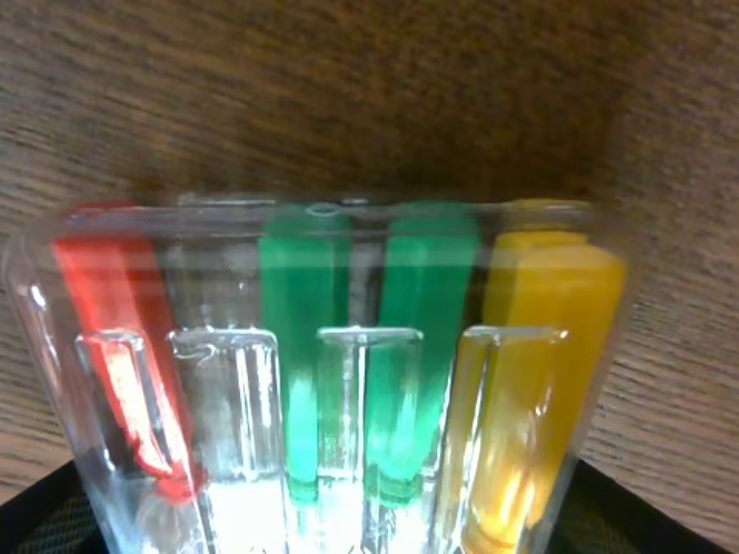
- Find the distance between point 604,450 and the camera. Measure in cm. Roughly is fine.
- 10 cm
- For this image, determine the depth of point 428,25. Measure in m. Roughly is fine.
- 0.06 m
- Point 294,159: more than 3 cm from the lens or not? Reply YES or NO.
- YES
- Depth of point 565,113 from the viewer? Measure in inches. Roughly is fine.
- 3 in
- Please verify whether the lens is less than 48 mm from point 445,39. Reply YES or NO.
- NO
